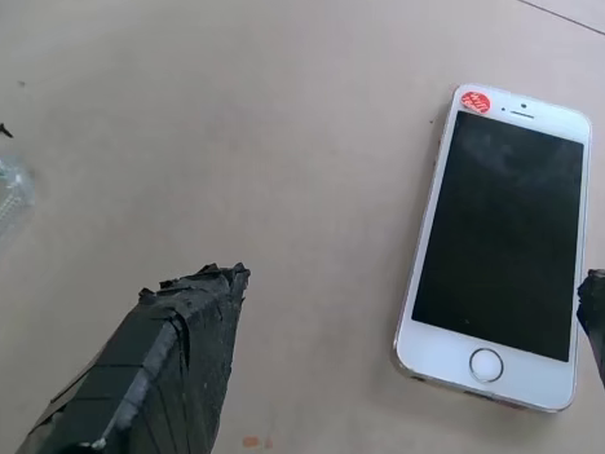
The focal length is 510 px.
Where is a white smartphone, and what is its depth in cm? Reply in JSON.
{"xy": [488, 329], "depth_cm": 15.7}
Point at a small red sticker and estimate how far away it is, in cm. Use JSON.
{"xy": [473, 100], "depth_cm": 19.8}
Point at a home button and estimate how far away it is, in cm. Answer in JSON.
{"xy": [485, 364], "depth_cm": 15.2}
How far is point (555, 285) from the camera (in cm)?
16.6
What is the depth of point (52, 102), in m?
0.176
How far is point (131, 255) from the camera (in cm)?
15.7
